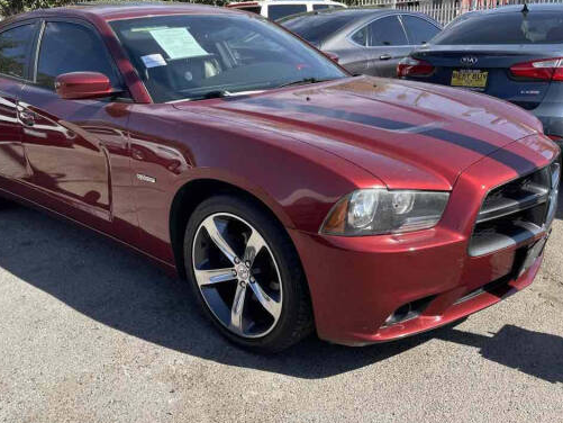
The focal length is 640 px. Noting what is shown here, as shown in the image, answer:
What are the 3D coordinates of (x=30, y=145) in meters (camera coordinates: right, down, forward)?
(-1.58, -0.42, 4.05)

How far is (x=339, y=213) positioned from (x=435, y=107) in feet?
3.85

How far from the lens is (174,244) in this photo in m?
3.16

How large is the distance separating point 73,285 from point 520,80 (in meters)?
3.52

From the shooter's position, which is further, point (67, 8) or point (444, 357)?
point (67, 8)

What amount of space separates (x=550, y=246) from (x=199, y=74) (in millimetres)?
2449

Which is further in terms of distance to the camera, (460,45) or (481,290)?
(460,45)

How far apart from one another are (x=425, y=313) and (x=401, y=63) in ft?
11.7

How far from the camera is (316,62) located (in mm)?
4121

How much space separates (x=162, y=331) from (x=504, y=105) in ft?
7.27

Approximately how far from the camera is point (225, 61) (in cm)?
366

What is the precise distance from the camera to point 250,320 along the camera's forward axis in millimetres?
2926

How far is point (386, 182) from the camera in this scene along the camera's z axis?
7.88 feet

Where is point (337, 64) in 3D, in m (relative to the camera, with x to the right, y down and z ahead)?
(0.38, -0.99, 4.32)

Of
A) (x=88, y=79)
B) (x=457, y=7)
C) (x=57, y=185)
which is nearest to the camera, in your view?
(x=88, y=79)

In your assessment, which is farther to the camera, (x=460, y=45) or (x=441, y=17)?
(x=441, y=17)

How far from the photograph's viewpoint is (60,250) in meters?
4.35

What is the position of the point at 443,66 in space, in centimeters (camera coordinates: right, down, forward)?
(133, -118, 526)

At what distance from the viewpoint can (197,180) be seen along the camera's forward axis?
9.54 ft

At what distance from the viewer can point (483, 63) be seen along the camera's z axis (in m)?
4.97

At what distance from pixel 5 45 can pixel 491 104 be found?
3.44 metres

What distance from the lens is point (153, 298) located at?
3.56m

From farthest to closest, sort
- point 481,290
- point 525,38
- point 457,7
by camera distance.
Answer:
point 457,7, point 525,38, point 481,290
